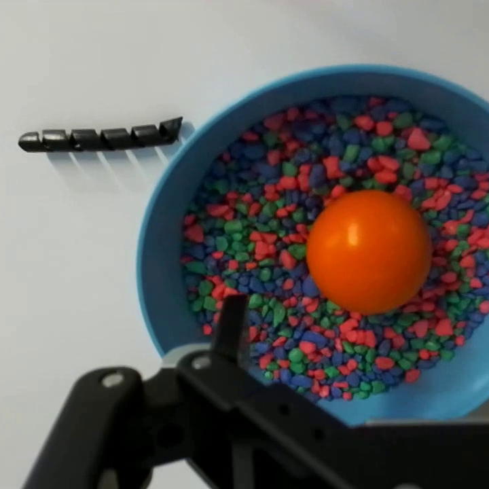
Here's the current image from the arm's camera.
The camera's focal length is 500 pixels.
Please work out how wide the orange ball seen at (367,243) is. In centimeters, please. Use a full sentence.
For the orange ball seen at (367,243), the width is 5.0 centimeters.
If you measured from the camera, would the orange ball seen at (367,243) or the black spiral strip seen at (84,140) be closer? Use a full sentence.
Of the orange ball seen at (367,243) and the black spiral strip seen at (84,140), the lower depth value goes to the orange ball.
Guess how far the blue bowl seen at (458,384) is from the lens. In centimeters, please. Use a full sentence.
The estimated depth of the blue bowl seen at (458,384) from the camera is 23.7 centimeters.
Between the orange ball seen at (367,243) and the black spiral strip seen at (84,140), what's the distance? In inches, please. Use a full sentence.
The black spiral strip seen at (84,140) lies at a distance from the orange ball seen at (367,243) of about 5.8 inches.
